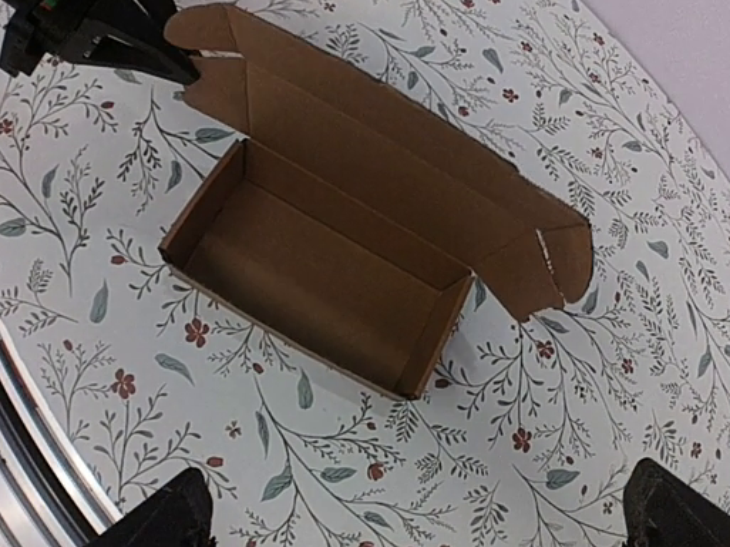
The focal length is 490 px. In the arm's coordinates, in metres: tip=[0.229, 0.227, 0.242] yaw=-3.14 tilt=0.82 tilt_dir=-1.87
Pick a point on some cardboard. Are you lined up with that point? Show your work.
Cardboard: pixel (345, 225)
Spot straight below the gripper: (311, 440)
Offset right in the image ≈ 0.017 m
Offset up in the image ≈ 0.145 m
Image right, in the arm's axes = (cos(yaw), sin(yaw)) = (cos(-3.14), sin(-3.14)) = (-1.000, -0.002)
Image up, in the arm's axes = (-sin(yaw), cos(yaw)) = (0.002, -1.000)
Move = offset right × image right + offset up × image up = 0.017 × (-1.000, -0.002) + 0.145 × (0.002, -1.000) = (-0.017, -0.145) m
New position = tip + move = (0.229, 0.227) + (-0.017, -0.145) = (0.212, 0.082) m
Distance to move = √((-0.017)² + (-0.145)²) = 0.146 m
Lined up (within 0.02 m)? 0.146 ≥ 0.02, so no
